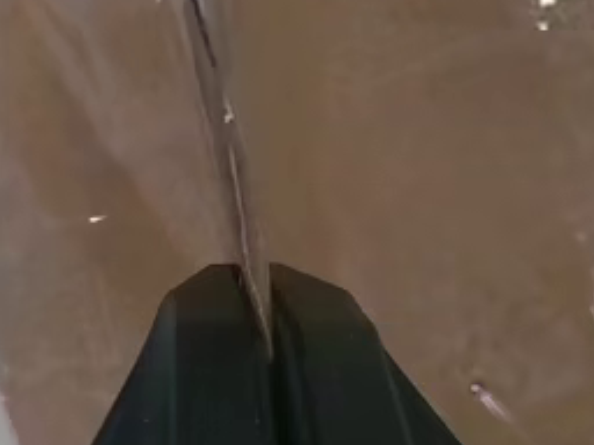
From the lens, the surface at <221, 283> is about 9 centimeters away.
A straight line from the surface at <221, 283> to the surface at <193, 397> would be 2 centimeters long.
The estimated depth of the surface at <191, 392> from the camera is 7 centimeters.
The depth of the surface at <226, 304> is 8 centimeters.
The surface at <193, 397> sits 7 centimeters from the camera.
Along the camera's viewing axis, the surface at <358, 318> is 8 centimeters out.
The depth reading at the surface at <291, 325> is 8 centimeters.
